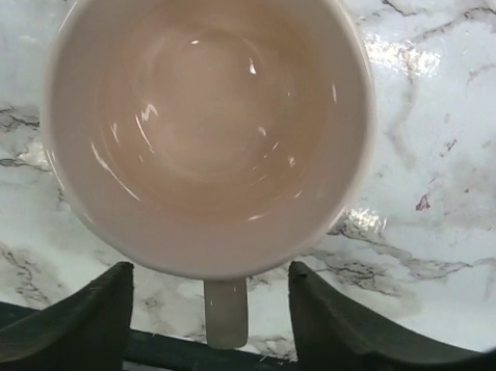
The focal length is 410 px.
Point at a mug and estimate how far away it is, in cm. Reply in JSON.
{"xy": [218, 253], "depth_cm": 12.2}
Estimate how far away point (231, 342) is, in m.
0.14
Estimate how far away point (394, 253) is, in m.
0.22
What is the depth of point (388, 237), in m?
0.21
